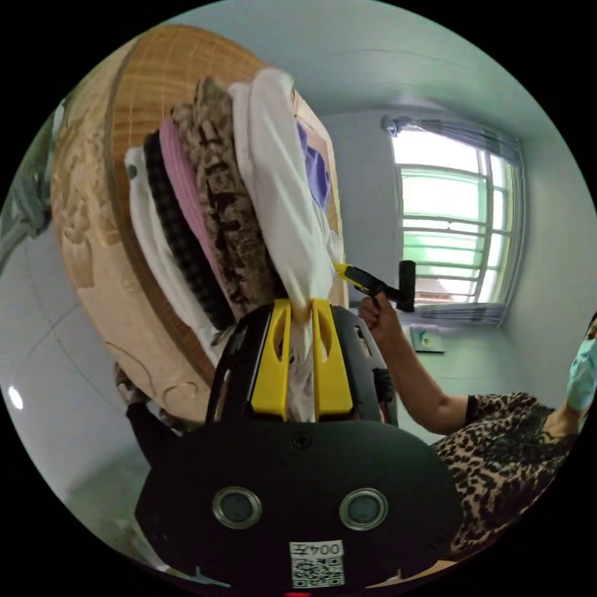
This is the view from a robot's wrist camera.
> how far apart the point at [255, 431] and the point at [234, 454]
[mm] Roughly is fine.
Approx. 11 mm.
> The point at [234, 454] or the point at [334, 370]: which one is farther away from the camera?
The point at [334, 370].
> Depth reading at the point at [322, 456]? [mm] Roughly is fine.
Approx. 41 mm.
> Depth to the point at [380, 446], please. [mm] Roughly is fine.
Approx. 42 mm.
> is the camera less than 90 mm away from the point at [280, 453]
(Y/N)
Y.
